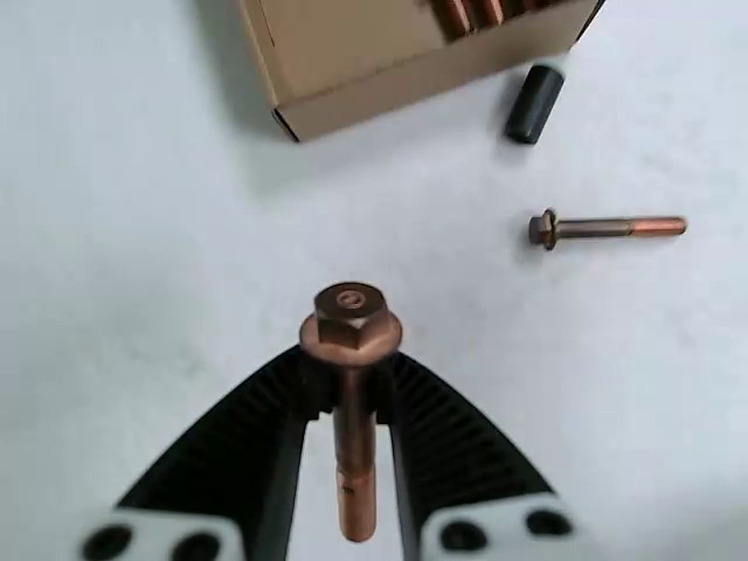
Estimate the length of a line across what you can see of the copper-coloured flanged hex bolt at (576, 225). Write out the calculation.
Actual size ≈ 6.7 cm
Edge pixels: (528, 231), (665, 216)
Apparent size = √((665 - 528)² + (231 - 216)²) = 138 px
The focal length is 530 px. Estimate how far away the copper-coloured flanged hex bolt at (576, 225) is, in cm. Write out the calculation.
Distance = focal length · actual size / apparent size = 530 · 6.7 / 138 = 25.7 cm
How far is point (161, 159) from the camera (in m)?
0.28
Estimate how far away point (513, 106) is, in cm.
25.8
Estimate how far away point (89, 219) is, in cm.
28.1
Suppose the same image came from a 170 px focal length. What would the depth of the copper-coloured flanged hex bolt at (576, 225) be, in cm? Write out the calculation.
Distance = focal length · actual size / apparent size = 170 · 6.7 / 138 = 8.3 cm
